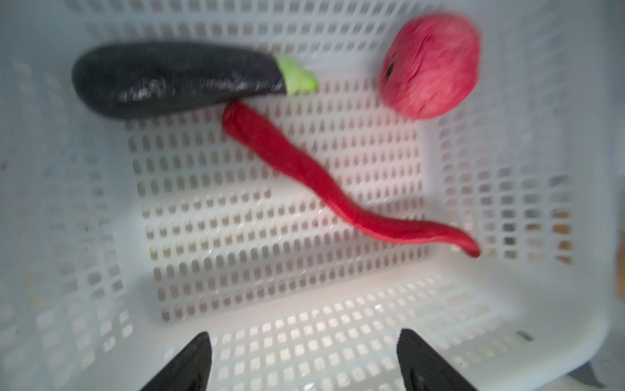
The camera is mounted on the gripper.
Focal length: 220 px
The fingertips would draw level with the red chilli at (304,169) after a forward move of 117 mm.
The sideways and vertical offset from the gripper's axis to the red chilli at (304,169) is 3 mm right and 36 mm up.
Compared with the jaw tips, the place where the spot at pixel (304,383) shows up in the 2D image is lower.
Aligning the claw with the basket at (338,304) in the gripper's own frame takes 34 mm right and 75 mm down.
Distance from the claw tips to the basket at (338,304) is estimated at 119 mm.
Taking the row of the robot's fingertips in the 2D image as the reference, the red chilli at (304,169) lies above it.
